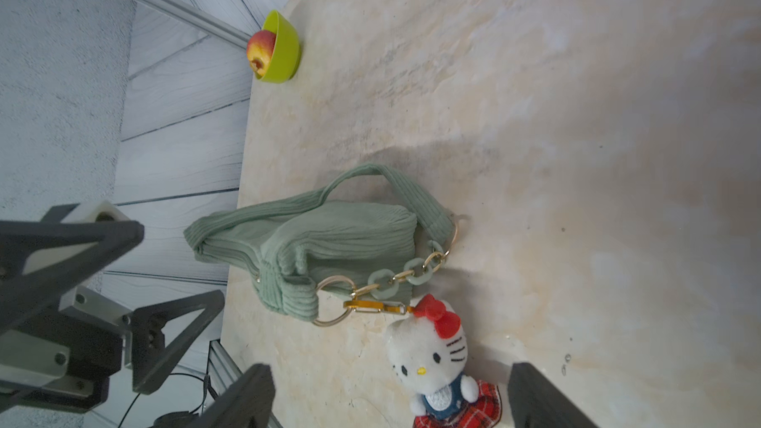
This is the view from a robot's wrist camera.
> How far in the gripper's pointing direction does the decoration at (441, 366) lie beyond the fingertips?
5.1 cm
> How far in the gripper's pointing direction does the bag at (340, 240) lie beyond the fingertips?
10.1 cm
> left/right distance from the fingertips to the bag at (340, 240)
3.6 cm to the left
> Is the decoration at (441, 366) located at the right of the gripper, in this picture? True or false?
true
